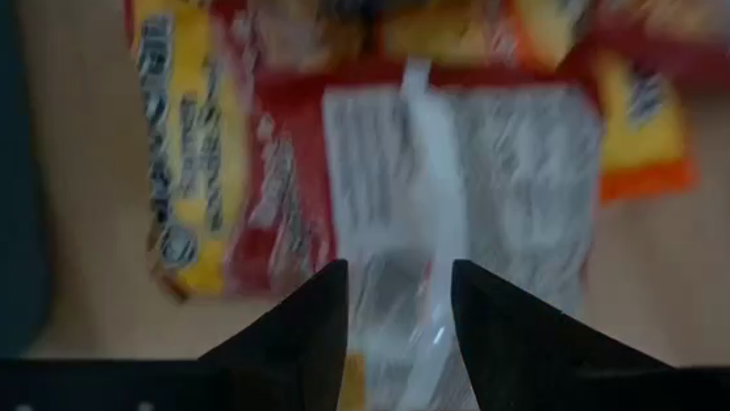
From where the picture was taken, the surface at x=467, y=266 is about 9.9 centimeters away.
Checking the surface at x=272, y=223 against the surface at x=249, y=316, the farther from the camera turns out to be the surface at x=249, y=316.
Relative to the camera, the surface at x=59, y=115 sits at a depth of 21.1 centimeters.
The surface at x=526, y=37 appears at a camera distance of 15.8 centimeters.
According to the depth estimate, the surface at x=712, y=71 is 15.9 centimeters from the camera.
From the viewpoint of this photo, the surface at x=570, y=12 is 15.8 centimeters away.
